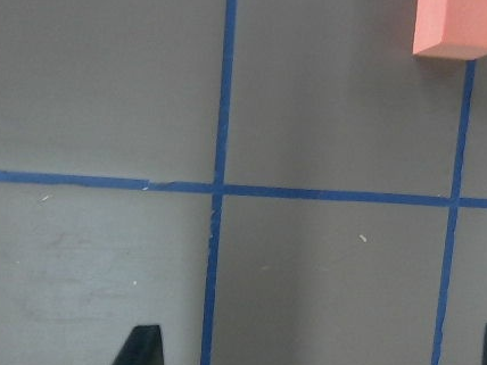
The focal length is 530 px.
Determine the lateral and vertical displacement of the end effector required to align it with the orange block in the gripper's frame. I need it in millimeters. Format: JSON Count right and up as positive.
Answer: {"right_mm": 135, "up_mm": 141}
find the forward offset of the orange block from the fingertips along the tool axis
I need it in millimeters. Format: JSON
Answer: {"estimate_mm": 338}
